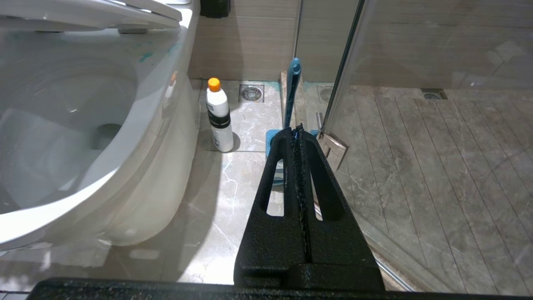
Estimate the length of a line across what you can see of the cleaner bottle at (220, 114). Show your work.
Actual size ~ 6.1 cm
Edges: (208, 116), (229, 113)
Size in pixels = sqrt((229 - 208)**2 + (116 - 113)**2) = 21 px
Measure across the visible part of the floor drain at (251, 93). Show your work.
Actual size ~ 9.4 cm
Edges: (240, 93), (263, 93)
Size in pixels = 263 - 240 = 23 px
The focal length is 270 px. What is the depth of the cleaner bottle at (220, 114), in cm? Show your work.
Depth = focal length * actual size / size in pixels = 270 * 6.1 / 21 = 78.4 cm
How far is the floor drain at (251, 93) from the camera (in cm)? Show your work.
Depth = focal length * actual size / size in pixels = 270 * 9.4 / 23 = 110.3 cm
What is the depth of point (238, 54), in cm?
101.1
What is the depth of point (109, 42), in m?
0.56
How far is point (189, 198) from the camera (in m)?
0.80
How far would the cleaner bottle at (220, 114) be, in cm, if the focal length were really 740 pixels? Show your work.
Depth = focal length * actual size / size in pixels = 740 * 6.1 / 21 = 215.0 cm
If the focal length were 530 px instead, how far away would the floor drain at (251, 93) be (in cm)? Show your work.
Depth = focal length * actual size / size in pixels = 530 * 9.4 / 23 = 216.6 cm
